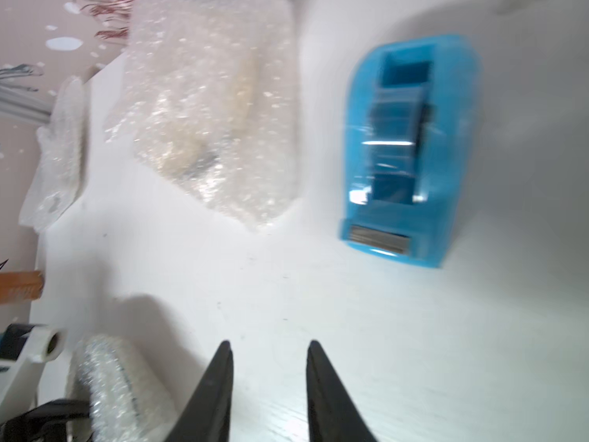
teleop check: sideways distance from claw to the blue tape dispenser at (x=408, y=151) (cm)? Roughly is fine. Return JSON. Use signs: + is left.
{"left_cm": -6}
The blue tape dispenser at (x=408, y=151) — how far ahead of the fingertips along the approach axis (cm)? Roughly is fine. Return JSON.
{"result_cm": 5}
